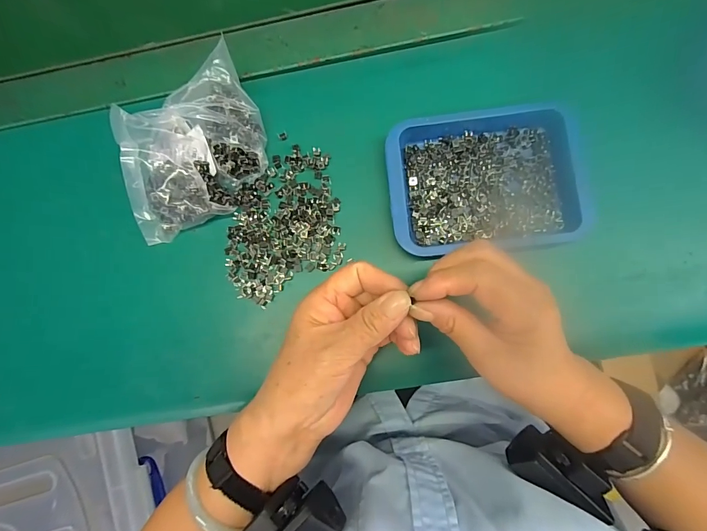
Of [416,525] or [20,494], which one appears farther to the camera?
[20,494]

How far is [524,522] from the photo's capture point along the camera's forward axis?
0.23m

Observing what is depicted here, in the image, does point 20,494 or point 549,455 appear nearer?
point 549,455

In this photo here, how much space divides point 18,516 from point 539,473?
0.93 meters

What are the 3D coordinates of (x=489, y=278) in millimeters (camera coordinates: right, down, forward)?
(75, 7, 208)

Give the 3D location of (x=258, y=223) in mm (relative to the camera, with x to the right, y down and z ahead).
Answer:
(-86, -38, 340)

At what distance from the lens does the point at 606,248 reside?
32.0 centimetres

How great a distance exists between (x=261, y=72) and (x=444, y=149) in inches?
7.44

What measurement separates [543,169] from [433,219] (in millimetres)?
103

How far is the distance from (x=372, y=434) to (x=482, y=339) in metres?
0.22

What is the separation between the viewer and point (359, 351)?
22.3 cm

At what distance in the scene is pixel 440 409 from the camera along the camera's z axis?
0.42 meters

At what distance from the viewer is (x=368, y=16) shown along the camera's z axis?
0.35 m

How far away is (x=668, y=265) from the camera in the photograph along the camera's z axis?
1.003ft

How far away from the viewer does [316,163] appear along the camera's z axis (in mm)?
344

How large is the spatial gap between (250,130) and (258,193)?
5.7 cm

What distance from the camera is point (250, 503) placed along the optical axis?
0.790 feet

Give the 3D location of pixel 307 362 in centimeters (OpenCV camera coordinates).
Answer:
(-2.7, 5.7, 22.1)

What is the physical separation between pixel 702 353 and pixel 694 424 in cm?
18.4

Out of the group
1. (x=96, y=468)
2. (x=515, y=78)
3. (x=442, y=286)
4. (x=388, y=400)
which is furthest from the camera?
(x=96, y=468)

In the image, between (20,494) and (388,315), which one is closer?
(388,315)

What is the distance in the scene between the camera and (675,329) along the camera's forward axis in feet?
0.97

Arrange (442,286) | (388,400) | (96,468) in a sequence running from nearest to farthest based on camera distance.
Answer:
(442,286), (388,400), (96,468)
